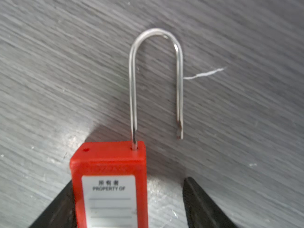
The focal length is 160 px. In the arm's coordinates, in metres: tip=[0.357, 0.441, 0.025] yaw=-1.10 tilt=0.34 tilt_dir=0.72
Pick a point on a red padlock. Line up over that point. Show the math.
Red padlock: at (109, 196)
Spot straight below the gripper: (131, 184)
Offset right in the image ≈ -0.009 m
Offset up in the image ≈ 0.006 m (measured parallel to the ground, though from here the point appears below the landing spot)
Image right, in the arm's axes = (cos(yaw), sin(yaw)) = (cos(-1.10), sin(-1.10)) = (0.454, -0.891)
Image up, in the arm's axes = (-sin(yaw), cos(yaw)) = (0.891, 0.454)
Move = offset right · image right + offset up · image up = -0.009 · (0.454, -0.891) + 0.006 · (0.891, 0.454) = (0.001, 0.011) m
New position = tip + move = (0.357, 0.441) + (0.001, 0.011) = (0.358, 0.452) m
Length of the move = √(0.001² + 0.011²) = 0.011 m
Lined up already (within 0.02 m)? 0.011 < 0.02, so yes
